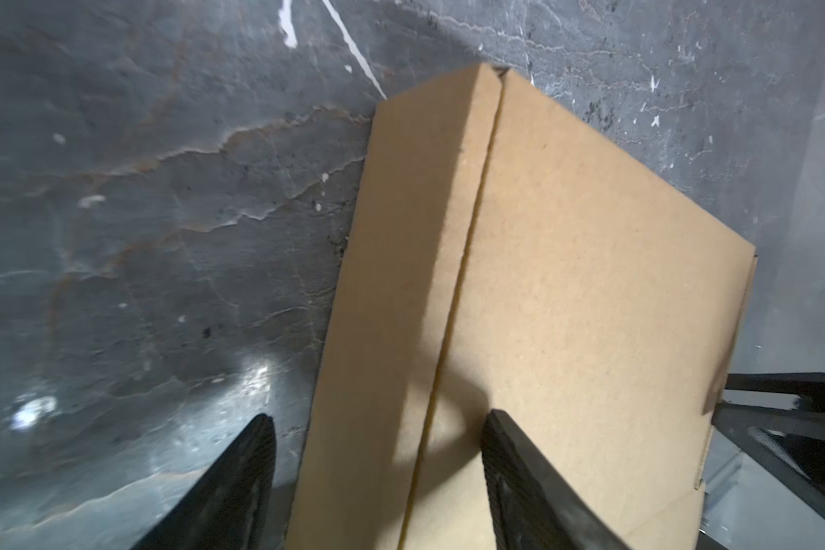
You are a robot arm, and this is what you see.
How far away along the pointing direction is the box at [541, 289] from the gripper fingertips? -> 26mm forward.
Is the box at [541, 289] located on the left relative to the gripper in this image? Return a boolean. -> false
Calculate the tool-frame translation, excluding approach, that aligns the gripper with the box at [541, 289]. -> 51mm right / 29mm up.
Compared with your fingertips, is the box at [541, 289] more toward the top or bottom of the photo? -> Top.
